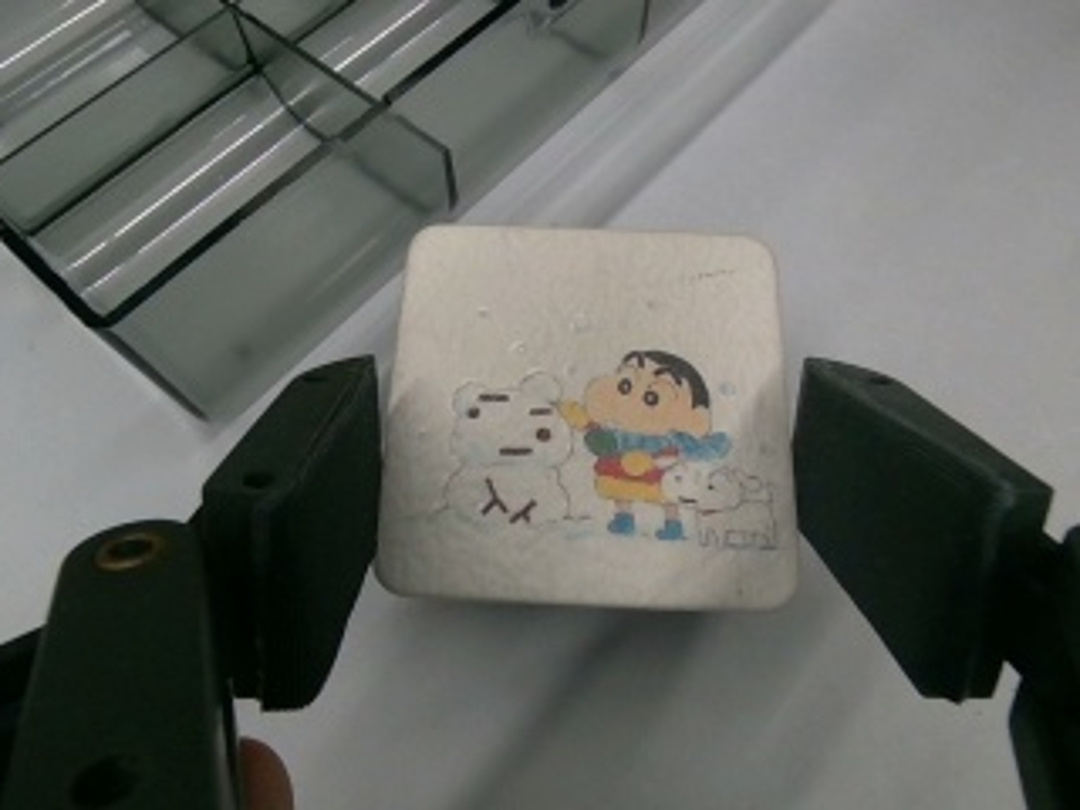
**Guess how far the square cartoon card at x=588, y=480 is from the lens. Give it in centimeters. Return JSON.**
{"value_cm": 9.1}

**Estimate the square cartoon card at x=588, y=480's real width, not how big it looks in the image. Give it in centimeters. Return JSON.**
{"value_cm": 5.2}

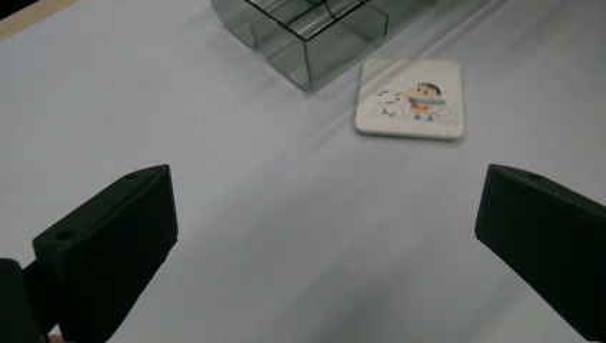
**Guess how far the square cartoon card at x=410, y=92 is from the lens. Give it in centimeters. Return JSON.**
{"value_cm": 18.0}

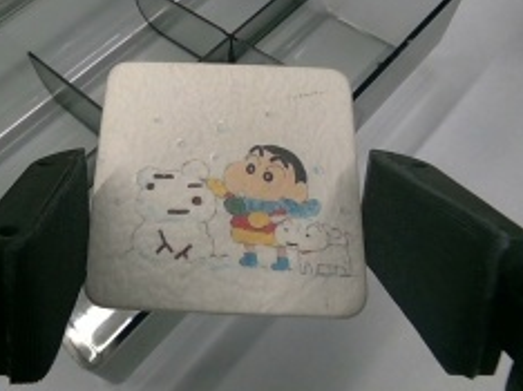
**Guess how far the square cartoon card at x=226, y=235 is from the lens. Give it in centimeters. Return JSON.**
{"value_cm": 9.1}

